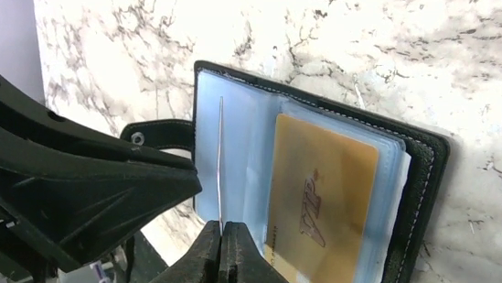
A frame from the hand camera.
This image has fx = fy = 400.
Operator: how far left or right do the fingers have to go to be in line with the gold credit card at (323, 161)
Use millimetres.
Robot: right: 39
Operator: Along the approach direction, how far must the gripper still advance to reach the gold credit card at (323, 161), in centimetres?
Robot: 2.7
